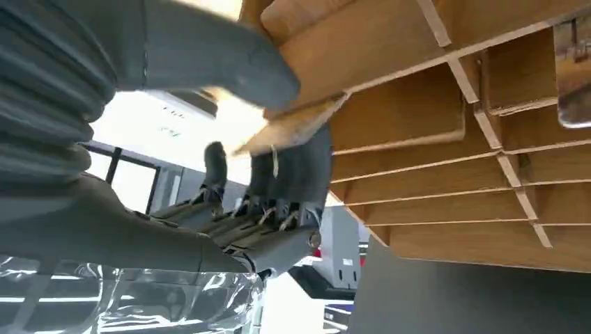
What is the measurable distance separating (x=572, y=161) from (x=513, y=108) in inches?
1.73

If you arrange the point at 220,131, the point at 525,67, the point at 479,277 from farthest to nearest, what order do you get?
the point at 220,131 > the point at 479,277 > the point at 525,67

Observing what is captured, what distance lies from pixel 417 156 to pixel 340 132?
0.135 ft

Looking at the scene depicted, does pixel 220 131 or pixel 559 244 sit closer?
pixel 559 244

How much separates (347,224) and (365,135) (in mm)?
1417

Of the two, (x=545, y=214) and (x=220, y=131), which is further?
(x=220, y=131)

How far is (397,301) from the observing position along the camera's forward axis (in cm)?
24.7

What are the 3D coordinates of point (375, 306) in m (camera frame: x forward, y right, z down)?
(0.258, 0.069, 0.118)

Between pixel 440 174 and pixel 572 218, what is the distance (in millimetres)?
57

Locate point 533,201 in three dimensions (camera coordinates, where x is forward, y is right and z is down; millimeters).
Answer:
(140, 111, 15)

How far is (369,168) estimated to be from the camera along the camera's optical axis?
0.17 metres

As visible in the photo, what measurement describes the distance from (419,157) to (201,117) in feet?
0.73

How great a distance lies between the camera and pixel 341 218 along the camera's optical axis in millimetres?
1499

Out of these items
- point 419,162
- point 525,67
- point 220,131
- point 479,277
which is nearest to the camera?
point 525,67

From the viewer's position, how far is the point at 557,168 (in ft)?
0.41

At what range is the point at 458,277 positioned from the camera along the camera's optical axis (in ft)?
0.73

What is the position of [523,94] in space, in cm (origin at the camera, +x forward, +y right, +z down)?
(10.2, 7.8, -2.6)

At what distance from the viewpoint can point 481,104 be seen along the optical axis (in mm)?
112

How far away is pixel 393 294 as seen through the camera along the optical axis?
0.25 metres

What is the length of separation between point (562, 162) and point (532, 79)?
45mm

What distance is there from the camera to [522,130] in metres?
0.12

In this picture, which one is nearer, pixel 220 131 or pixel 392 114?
pixel 392 114

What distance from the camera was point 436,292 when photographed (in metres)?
0.23
